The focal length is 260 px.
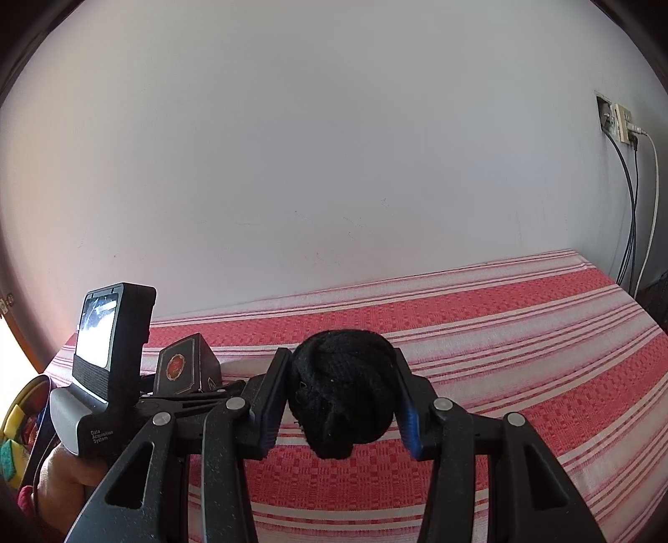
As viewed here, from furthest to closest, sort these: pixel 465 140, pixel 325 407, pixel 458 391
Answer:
pixel 465 140 → pixel 458 391 → pixel 325 407

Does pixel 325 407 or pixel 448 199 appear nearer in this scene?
pixel 325 407

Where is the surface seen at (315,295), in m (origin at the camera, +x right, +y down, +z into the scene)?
(-0.027, 0.010, 0.329)

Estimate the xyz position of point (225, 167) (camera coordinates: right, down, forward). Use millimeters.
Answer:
(-132, -143, 261)

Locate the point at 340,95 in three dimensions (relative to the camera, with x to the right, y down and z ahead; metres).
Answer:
(0.004, -0.209, 0.222)

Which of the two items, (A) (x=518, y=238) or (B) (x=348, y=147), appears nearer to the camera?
(B) (x=348, y=147)

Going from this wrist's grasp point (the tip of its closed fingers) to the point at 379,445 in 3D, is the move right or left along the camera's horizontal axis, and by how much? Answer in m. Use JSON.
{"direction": "right", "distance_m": 0.027}

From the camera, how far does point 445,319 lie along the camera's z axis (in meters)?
0.240

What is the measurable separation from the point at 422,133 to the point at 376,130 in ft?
0.177

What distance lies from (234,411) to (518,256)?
1.338 ft

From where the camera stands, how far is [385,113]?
0.762ft

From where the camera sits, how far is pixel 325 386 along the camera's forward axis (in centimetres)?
8.2

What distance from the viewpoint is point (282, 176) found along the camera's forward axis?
270 millimetres

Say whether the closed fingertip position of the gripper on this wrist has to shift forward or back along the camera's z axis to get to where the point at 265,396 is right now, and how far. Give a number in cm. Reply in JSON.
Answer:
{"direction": "back", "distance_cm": 5.2}

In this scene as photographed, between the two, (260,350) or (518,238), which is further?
(518,238)

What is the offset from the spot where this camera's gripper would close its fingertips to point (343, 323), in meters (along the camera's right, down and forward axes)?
(0.007, 0.001, 0.139)

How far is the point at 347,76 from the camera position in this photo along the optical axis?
0.209 meters

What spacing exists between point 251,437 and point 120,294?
11.4 centimetres

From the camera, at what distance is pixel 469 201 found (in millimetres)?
281

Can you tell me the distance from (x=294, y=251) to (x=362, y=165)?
135 mm

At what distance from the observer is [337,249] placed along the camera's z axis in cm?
31.8

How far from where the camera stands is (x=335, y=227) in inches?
11.95

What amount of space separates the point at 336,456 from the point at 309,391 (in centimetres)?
2.9

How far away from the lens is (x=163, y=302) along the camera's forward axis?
0.361m

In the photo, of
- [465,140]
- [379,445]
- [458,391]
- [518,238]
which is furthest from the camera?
[518,238]

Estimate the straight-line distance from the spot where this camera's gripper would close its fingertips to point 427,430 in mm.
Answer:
70

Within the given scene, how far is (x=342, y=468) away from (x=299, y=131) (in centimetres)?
31.1
